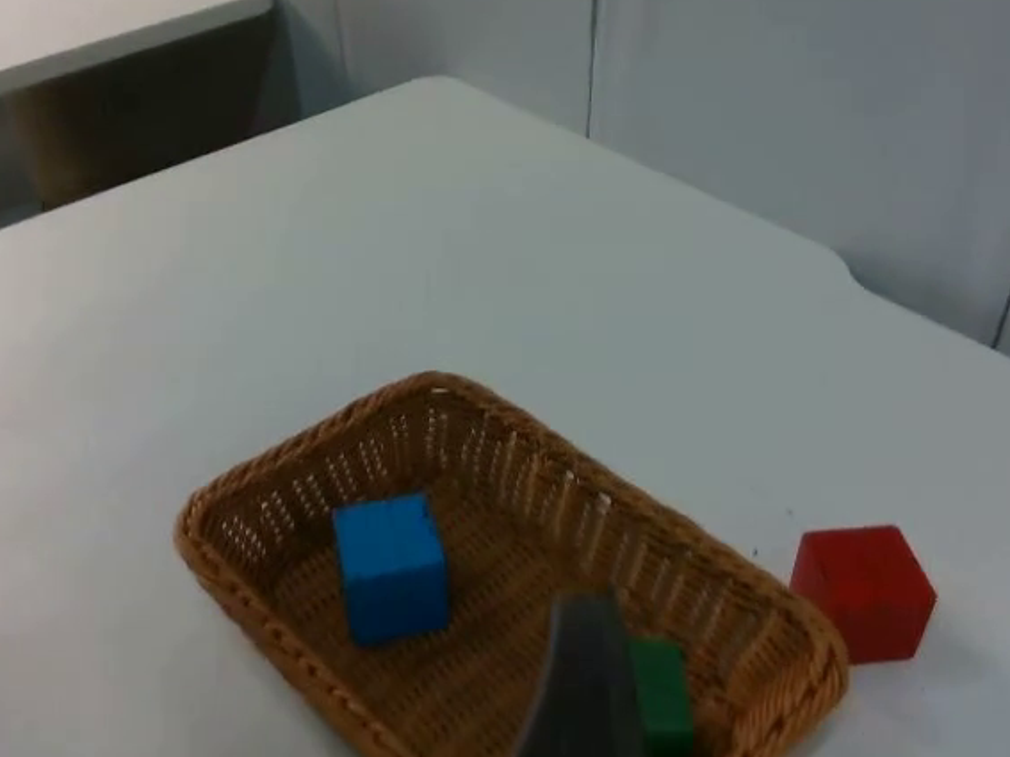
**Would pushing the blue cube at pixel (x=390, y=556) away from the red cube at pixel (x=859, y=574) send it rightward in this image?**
no

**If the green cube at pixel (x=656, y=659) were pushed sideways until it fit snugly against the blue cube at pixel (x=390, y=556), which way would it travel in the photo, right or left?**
left

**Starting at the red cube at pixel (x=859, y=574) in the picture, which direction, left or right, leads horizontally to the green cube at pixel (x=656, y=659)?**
left

